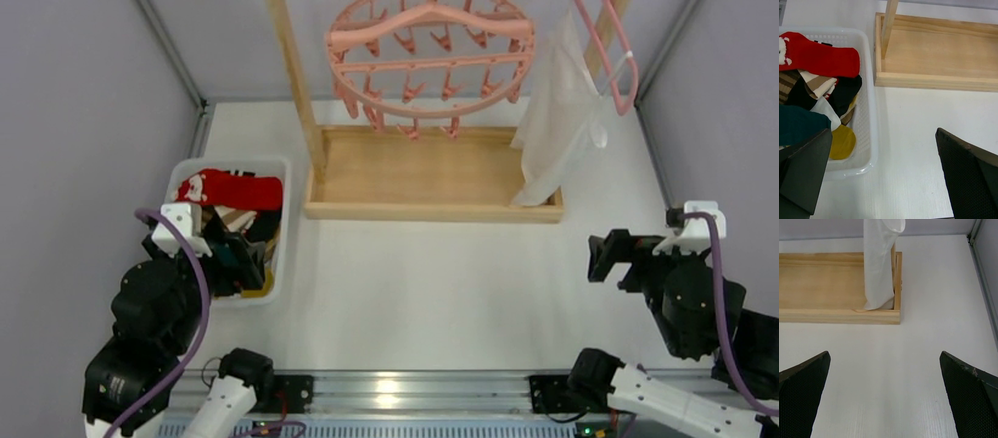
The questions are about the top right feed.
Suppose you drive the end effector forward by 0.04 m. Would you still come up short of the white basket at (867, 136)?
[a] Yes
[b] No
Answer:
a
which way to nudge the arm for the white basket at (867, 136), left or right
[a] left
[b] right
Answer:
a
